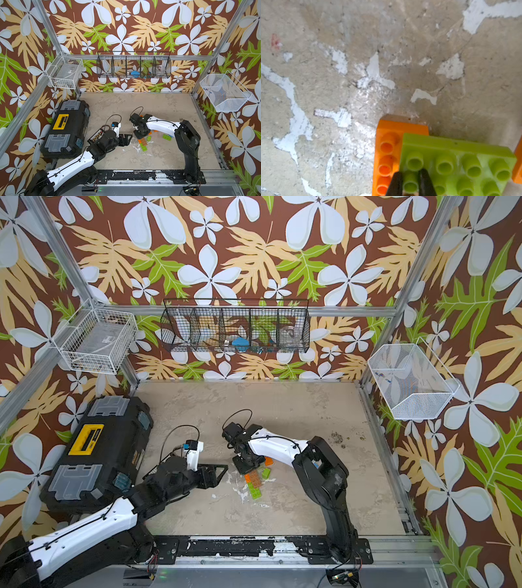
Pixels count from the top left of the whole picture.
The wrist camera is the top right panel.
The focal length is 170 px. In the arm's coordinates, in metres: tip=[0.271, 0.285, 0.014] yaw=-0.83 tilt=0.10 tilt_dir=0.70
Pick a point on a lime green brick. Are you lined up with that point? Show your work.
Lime green brick: pixel (457, 168)
Going straight down, the gripper lands at: (410, 179)
Gap right in the image ≈ 0.027 m
Gap up in the image ≈ 0.007 m
Image right, in the arm's axes = (cos(yaw), sin(yaw)) = (cos(-0.83), sin(-0.83)) = (0.675, -0.738)
Image up, in the arm's axes = (-sin(yaw), cos(yaw)) = (0.738, 0.675)
Move = gap right × image right + gap up × image up = 0.027 × (0.675, -0.738) + 0.007 × (0.738, 0.675) = (0.023, -0.015) m
Goal = tip + move = (0.271, 0.285) + (0.023, -0.015) = (0.294, 0.270) m
Distance to move = √(0.023² + (-0.015)²) = 0.027 m
Lined up (within 0.02 m)? 0.027 ≥ 0.02, so no
